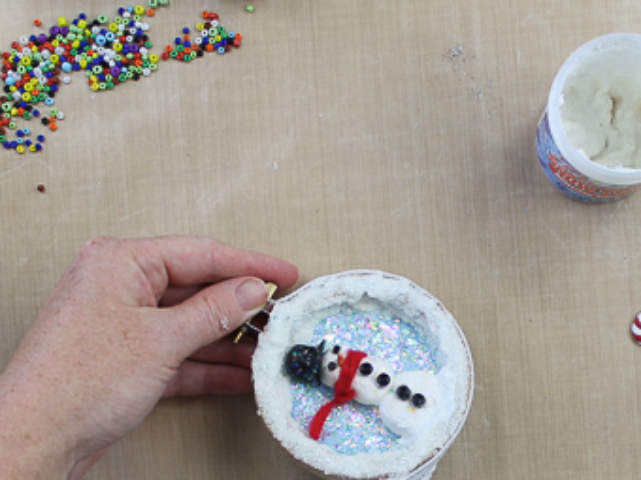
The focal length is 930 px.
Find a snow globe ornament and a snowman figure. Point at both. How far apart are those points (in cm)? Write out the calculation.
Snow globe ornament: at (362, 375), depth ≈ 31.7 cm
Snowman figure: at (364, 386), depth ≈ 31.9 cm
Offset in the image plane ≈ 0.4 cm
Depth offset = 31.9 − 31.7 = 0.2 cm
Distance = √(offset in the image plane² + depth offset²) = √(0.4² + 0.2²) = 0.4 cm
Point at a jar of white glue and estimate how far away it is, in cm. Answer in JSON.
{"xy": [617, 117], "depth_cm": 33.9}
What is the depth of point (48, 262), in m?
0.364
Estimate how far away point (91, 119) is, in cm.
36.6
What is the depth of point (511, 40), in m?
0.364
